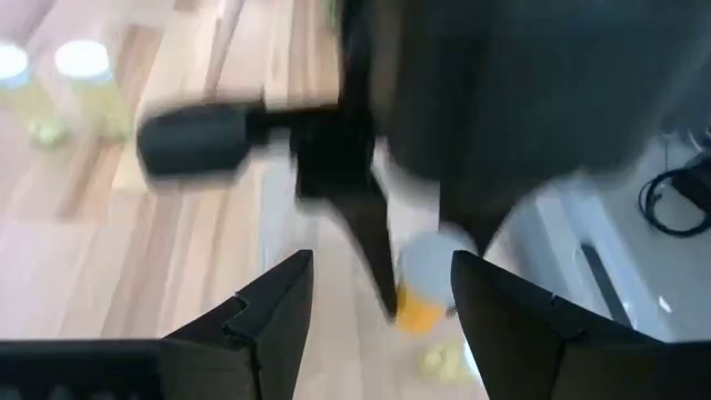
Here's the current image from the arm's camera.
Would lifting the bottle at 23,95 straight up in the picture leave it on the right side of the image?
no
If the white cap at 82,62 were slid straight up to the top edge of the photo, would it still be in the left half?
yes
